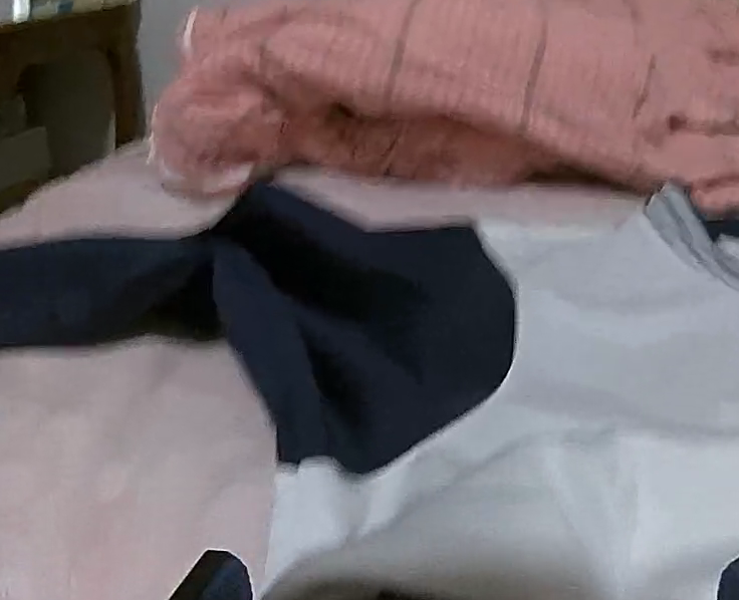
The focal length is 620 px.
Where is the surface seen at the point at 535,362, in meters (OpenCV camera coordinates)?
(0.074, 0.028, 0.267)

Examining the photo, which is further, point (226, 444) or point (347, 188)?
point (347, 188)

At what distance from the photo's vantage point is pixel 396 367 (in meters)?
0.249

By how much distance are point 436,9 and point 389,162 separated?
0.146 m

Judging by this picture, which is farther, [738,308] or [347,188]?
[347,188]

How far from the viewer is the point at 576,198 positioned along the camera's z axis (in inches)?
20.41

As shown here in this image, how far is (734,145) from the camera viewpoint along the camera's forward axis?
1.705ft

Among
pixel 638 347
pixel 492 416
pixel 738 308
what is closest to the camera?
pixel 492 416

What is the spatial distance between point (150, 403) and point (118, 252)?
0.109m

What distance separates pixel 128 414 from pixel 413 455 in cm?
12.7

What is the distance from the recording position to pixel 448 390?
0.790ft

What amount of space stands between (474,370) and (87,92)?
4.338ft

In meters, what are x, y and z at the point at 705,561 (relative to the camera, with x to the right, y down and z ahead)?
(0.095, 0.074, 0.146)

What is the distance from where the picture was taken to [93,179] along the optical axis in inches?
23.98

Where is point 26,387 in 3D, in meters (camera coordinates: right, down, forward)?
(-0.172, 0.037, 0.271)

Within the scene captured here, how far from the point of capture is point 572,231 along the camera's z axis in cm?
41.3

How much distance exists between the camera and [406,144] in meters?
0.541

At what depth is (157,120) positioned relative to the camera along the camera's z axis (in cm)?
52.3

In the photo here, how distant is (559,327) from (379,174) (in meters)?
0.310

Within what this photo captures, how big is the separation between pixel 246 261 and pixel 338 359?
2.25 inches

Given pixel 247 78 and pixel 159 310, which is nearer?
pixel 159 310

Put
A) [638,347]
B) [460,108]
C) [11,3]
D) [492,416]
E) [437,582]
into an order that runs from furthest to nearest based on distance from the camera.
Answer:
[11,3], [460,108], [638,347], [492,416], [437,582]

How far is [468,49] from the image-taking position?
1.554 ft
